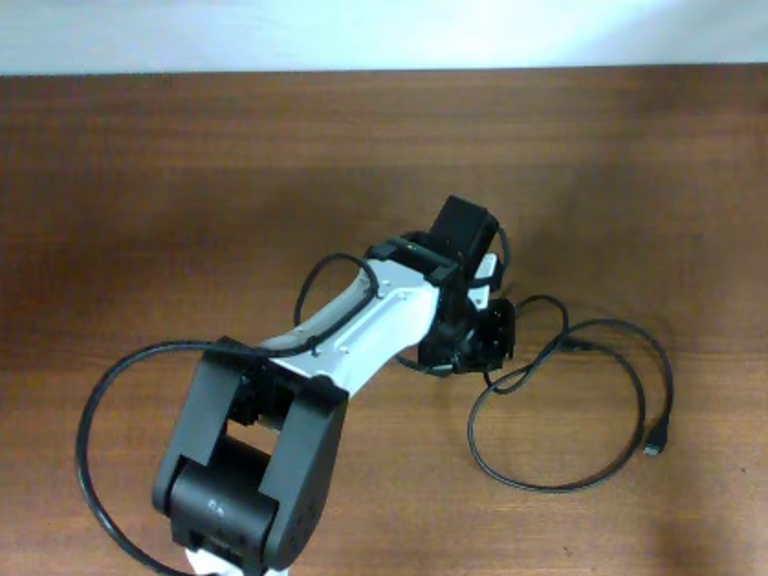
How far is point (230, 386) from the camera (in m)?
0.50
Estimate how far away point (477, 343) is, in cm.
82.4
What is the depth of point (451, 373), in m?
0.86
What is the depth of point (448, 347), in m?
0.81
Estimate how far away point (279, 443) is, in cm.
49.7
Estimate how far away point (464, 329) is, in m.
0.79
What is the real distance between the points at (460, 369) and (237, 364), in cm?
37.0
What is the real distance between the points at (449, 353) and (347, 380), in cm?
28.6
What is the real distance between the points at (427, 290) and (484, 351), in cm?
20.0
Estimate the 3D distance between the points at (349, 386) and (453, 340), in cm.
25.1
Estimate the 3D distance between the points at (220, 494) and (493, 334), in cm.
38.6
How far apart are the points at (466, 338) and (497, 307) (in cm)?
6.0
